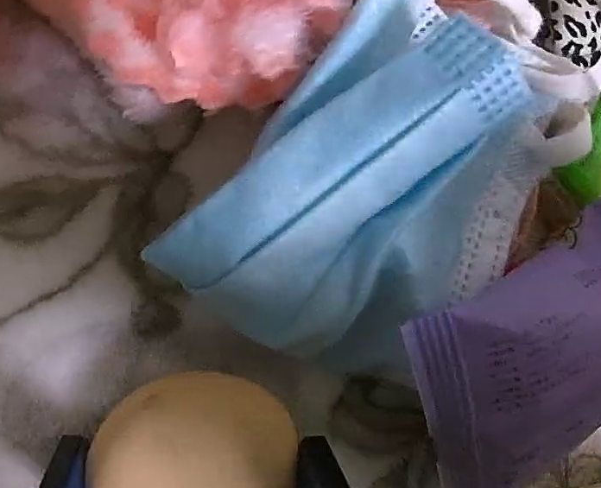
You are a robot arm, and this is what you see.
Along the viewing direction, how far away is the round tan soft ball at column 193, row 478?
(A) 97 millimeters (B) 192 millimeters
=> A
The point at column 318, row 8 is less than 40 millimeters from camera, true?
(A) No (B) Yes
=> A
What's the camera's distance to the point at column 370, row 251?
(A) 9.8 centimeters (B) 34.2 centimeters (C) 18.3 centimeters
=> A
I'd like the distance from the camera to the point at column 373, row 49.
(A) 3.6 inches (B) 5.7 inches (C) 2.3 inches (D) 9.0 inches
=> A
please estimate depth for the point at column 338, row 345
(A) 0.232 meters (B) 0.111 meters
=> B
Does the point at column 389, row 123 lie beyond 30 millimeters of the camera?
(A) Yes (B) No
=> A
